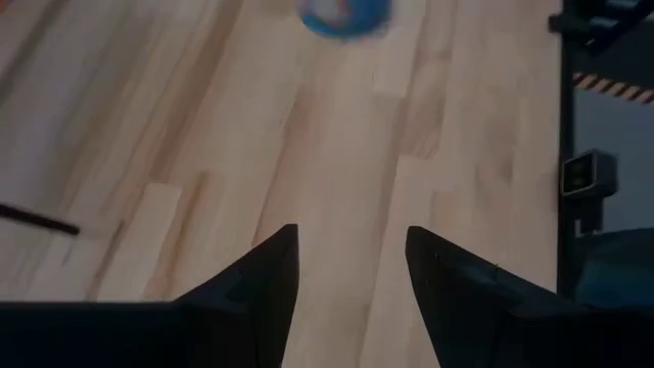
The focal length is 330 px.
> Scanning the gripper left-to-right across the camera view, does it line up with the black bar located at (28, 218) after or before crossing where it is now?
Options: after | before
before
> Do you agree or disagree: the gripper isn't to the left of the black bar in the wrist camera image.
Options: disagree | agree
agree
